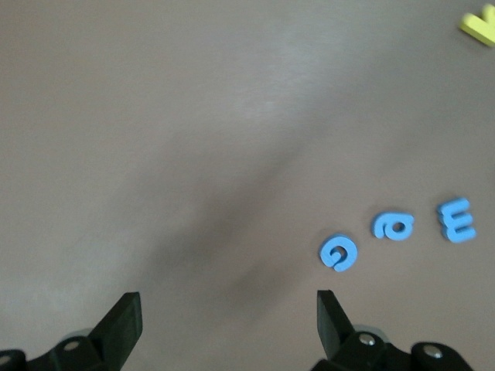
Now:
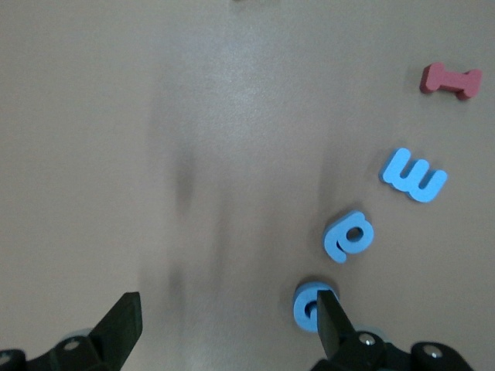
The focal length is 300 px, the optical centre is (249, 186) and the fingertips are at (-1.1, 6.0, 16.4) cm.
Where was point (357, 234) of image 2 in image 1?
[399, 228]
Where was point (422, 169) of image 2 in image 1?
[466, 222]
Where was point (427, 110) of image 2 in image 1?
out of view
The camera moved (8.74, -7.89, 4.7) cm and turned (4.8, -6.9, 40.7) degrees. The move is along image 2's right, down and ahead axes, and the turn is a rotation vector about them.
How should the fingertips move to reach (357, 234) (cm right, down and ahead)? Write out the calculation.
Match in image 1: (399, 228)
Lens distortion: small
Without the rotation = (399, 228) rotated by (-4.8, 6.9, -40.7) degrees = (444, 126)
Parallax in y = 126 - 234 = -108 px
Pixels from centre = 126 - 186 = -60 px
Depth = (focal length * move down - pixels from centre * move ahead) / parallax = (300 * (-7.89) - (-60) * 4.7) / (-108) = (-2367 - (-282)) / (-108) = -2085 / (-108) = 19.3 cm
Right of the camera = (x - centre x) * depth / focal length = (357 - 249) * 19.3 / 300 = 6.9 cm
Down from the camera = (y - centre y) * depth / focal length = (234 - 186) * 19.3 / 300 = 3.1 cm
From the fingertips = (right, down, depth) - fingertips = (6.9, 3.1, 19.3) - (-1.1, 6.0, 16.4) = (8.0, -2.9, 2.9) cm
Is that point where the fingertips would close? no
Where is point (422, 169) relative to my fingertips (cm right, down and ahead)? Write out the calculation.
Match in image 1: (466, 222)
Lens distortion: small
Without the rotation = (466, 222) rotated by (-4.8, 6.9, -40.7) degrees = (498, 72)
Parallax in y = 72 - 169 = -97 px
Pixels from centre = 72 - 186 = -114 px
Depth = (focal length * move down - pixels from centre * move ahead) / parallax = (300 * (-7.89) - (-114) * 4.7) / (-97) = (-2367 - (-535.8)) / (-97) = -1831.2 / (-97) = 18.9 cm
Right of the camera = (x - centre x) * depth / focal length = (422 - 249) * 18.9 / 300 = 10.9 cm
Down from the camera = (y - centre y) * depth / focal length = (169 - 186) * 18.9 / 300 = -1.1 cm
From the fingertips = (right, down, depth) - fingertips = (10.9, -1.1, 18.9) - (-1.1, 6.0, 16.4) = (12.0, -7.1, 2.5) cm
Is that point where the fingertips would close? no
